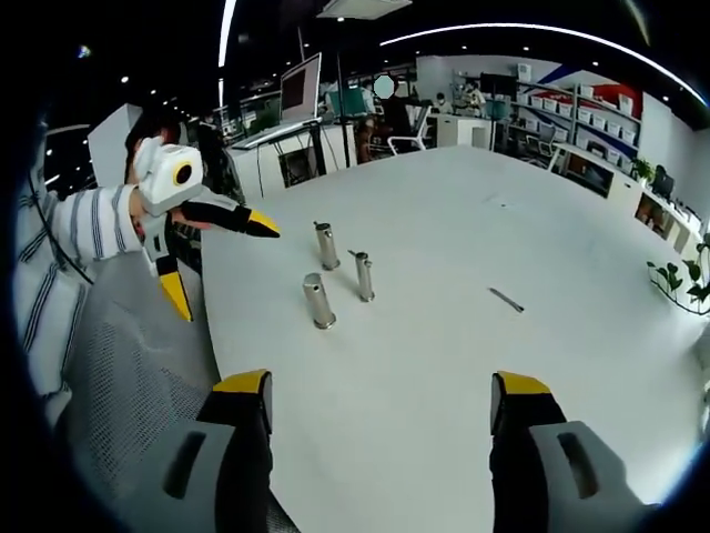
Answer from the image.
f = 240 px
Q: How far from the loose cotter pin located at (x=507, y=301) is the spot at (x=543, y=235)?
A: In the real scene, the spot at (x=543, y=235) and the loose cotter pin located at (x=507, y=301) are separated by 21.5 cm, point to point.
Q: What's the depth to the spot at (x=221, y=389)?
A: The spot at (x=221, y=389) lies at roughly 8.0 cm from the camera.
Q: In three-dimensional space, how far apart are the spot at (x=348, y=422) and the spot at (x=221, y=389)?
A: Going straight from the spot at (x=348, y=422) to the spot at (x=221, y=389) covers 13.1 cm.
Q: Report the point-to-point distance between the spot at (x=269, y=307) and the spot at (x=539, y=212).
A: The segment joining the spot at (x=269, y=307) and the spot at (x=539, y=212) has a length of 57.2 cm.
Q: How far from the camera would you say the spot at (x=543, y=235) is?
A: The camera sees the spot at (x=543, y=235) at a depth of 35.8 cm.
